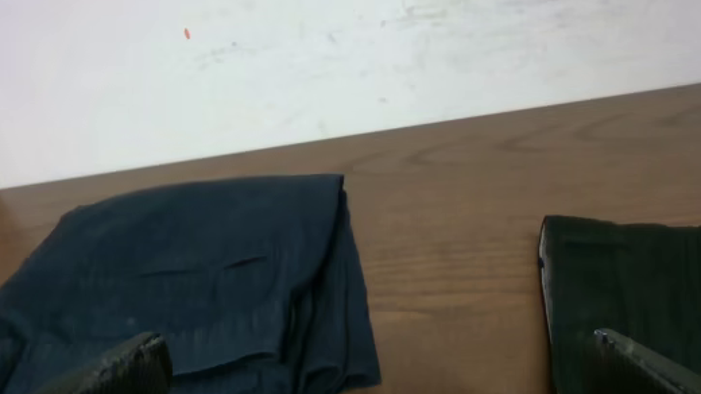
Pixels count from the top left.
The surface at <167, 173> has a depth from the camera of 60.4 cm.
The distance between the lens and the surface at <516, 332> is 28.6 cm.
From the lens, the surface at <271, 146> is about 61.6 cm away.
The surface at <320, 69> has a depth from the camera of 56.1 cm.
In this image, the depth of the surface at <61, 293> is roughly 30.9 cm.
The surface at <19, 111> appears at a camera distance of 59.3 cm.
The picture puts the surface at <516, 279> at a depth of 32.6 cm.
